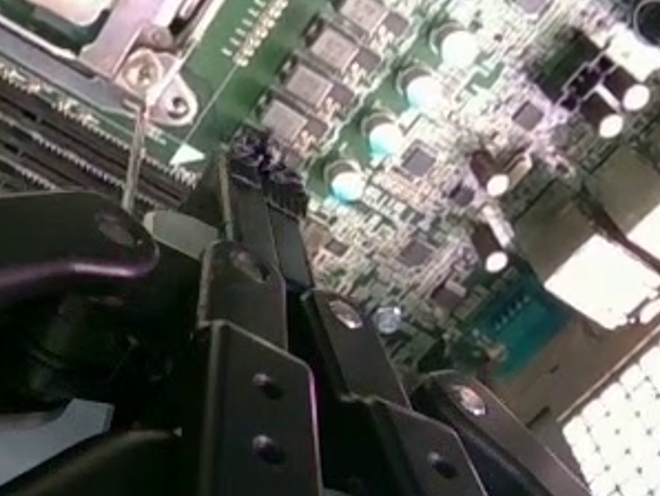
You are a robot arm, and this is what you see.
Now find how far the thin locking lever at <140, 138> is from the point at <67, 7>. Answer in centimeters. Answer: 3.8
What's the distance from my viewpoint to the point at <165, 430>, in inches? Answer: 3.5
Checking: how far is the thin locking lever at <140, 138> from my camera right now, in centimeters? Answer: 21.3
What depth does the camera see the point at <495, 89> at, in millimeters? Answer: 220
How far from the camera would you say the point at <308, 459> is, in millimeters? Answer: 86
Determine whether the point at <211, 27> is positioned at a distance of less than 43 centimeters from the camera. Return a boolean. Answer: true
